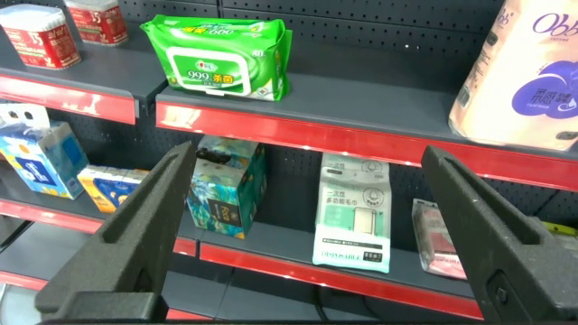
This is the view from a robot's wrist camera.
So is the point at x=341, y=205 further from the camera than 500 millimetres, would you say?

yes

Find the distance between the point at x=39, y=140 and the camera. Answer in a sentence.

The camera is 628 millimetres from the point at x=39, y=140.

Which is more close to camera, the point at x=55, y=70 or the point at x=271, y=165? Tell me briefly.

Should be the point at x=55, y=70.

